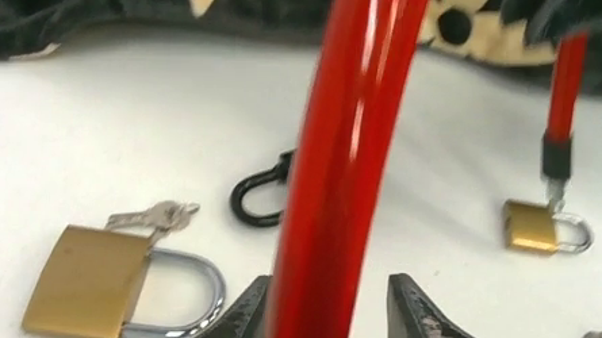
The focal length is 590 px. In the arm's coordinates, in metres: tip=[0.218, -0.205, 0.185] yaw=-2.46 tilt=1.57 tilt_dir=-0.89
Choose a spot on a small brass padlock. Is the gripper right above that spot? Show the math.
Small brass padlock: at (533, 223)
Going straight down, the gripper lands at: (334, 285)
Gap right in the picture ≈ 0.143 m
Gap up in the picture ≈ 0.156 m
Picture right, in the arm's axes = (cos(yaw), sin(yaw)) = (cos(-2.46), sin(-2.46)) = (-0.777, -0.630)
Picture up, in the arm's axes = (-sin(yaw), cos(yaw)) = (0.630, -0.777)
Move = gap right × picture right + gap up × picture up = 0.143 × (-0.777, -0.630) + 0.156 × (0.630, -0.777) = (-0.013, -0.211) m
Target = tip + move = (0.218, -0.205) + (-0.013, -0.211) = (0.205, -0.416) m
Distance to move = √((-0.013)² + (-0.211)²) = 0.211 m
Lined up (within 0.02 m)? 0.211 ≥ 0.02, so no
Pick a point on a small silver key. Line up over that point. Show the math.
Small silver key: at (167, 216)
Going straight down, the gripper lands at: (334, 285)
Gap right in the picture ≈ -0.092 m
Gap up in the picture ≈ 0.148 m
Picture right, in the arm's axes = (cos(yaw), sin(yaw)) = (cos(-2.46), sin(-2.46)) = (-0.777, -0.630)
Picture up, in the arm's axes = (-sin(yaw), cos(yaw)) = (0.630, -0.777)
Move = gap right × picture right + gap up × picture up = -0.092 × (-0.777, -0.630) + 0.148 × (0.630, -0.777) = (0.165, -0.057) m
Target = tip + move = (0.218, -0.205) + (0.165, -0.057) = (0.383, -0.262) m
Distance to move = √(0.165² + (-0.057)²) = 0.175 m
Lined up before moving (within 0.02 m)? 0.175 ≥ 0.02, so no
